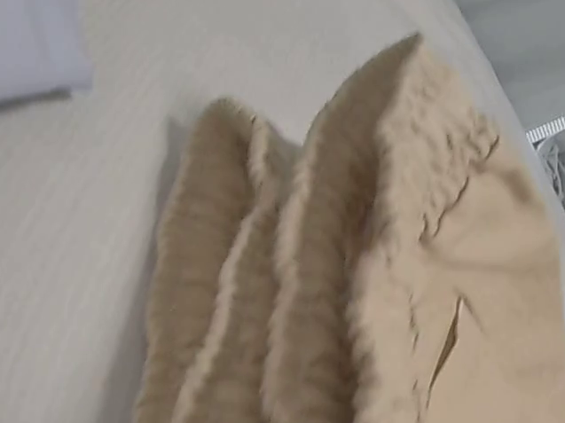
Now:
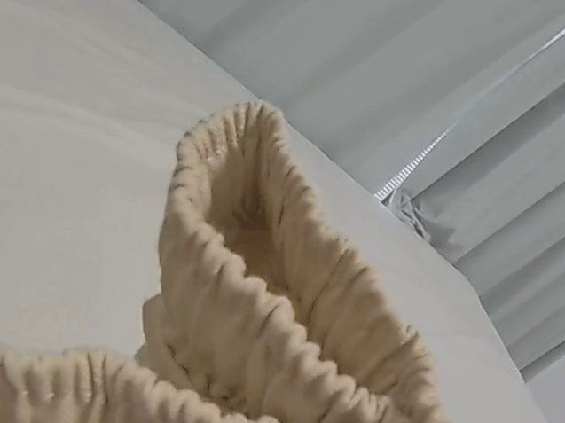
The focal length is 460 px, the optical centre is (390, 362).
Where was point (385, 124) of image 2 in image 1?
[564, 65]
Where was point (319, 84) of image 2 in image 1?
[513, 1]
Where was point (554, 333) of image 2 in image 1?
out of view
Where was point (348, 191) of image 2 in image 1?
[511, 116]
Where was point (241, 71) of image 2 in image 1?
out of view
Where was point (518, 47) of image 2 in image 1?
out of view
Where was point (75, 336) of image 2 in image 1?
[315, 68]
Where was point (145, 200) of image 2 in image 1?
[379, 2]
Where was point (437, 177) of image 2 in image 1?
out of view
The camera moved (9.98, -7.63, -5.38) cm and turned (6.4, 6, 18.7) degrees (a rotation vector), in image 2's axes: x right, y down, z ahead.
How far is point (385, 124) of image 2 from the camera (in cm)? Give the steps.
In image 1: (564, 65)
Lens distortion: too large to triangulate
Estimated depth: about 117.4 cm
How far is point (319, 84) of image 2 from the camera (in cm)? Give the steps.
In image 1: (513, 1)
Lens distortion: too large to triangulate
Estimated depth: about 104.2 cm
